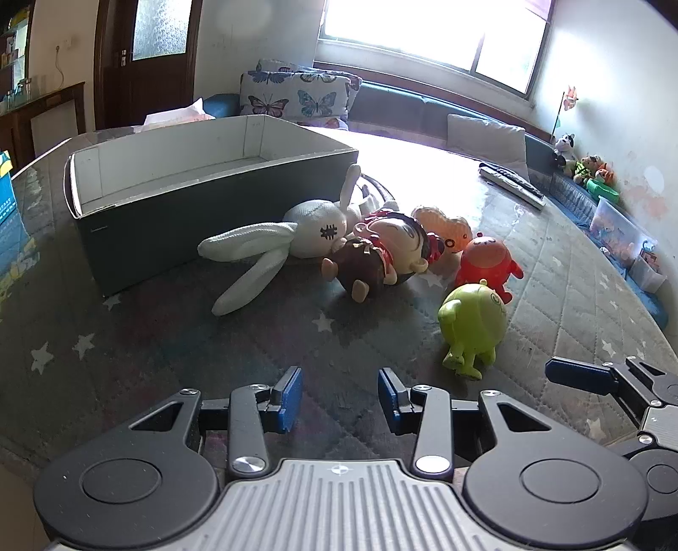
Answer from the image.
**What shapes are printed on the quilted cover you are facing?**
The quilted cover has pale star shapes printed on it.

**I want to know how far the doll at x=382, y=254 is from the camera. [mm] Digits only.**
206

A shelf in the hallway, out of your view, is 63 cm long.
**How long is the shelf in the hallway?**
The shelf in the hallway is 63 cm long.

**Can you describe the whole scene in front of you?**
A group of soft toys and small figures lies on a grey quilted surface beside an open box with a dark outside and a white inside. Black gripper parts with blue tips are in the foreground. Behind the surface are a blue sofa with cushions, a bright window and a brown door.

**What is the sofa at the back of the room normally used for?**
It is normally used for sitting on.

